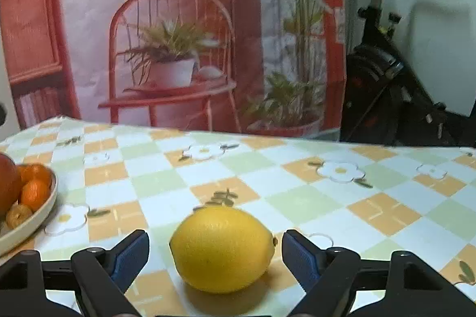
The bowl at <2, 239> lies at a distance from the lemon at <220, 248> of about 186 millimeters.
The width of the lemon at <220, 248> is 56 millimeters.
Comparing how far the bowl and the lemon at <220, 248> are from the camera, the nearer is the lemon.
